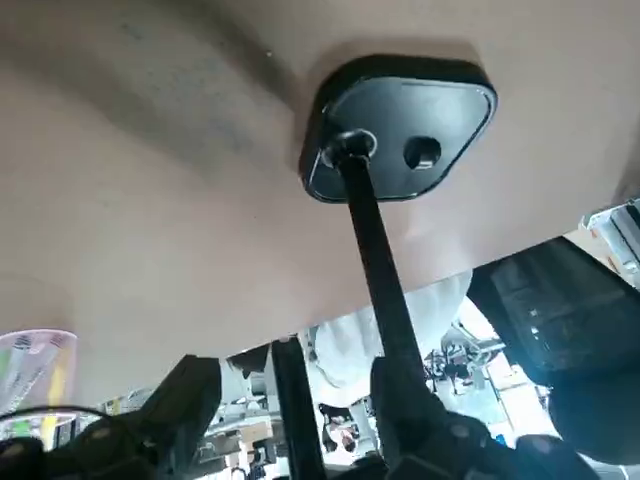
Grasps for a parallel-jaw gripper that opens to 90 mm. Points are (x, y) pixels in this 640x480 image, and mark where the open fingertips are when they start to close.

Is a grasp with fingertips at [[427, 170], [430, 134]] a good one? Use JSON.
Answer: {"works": true}

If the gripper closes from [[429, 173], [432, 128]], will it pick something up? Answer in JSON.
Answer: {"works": true}

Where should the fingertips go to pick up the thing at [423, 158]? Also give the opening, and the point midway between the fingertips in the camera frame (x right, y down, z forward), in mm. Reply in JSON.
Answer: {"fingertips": [[422, 174], [428, 132]], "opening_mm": 48, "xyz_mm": [74, -65, 280]}

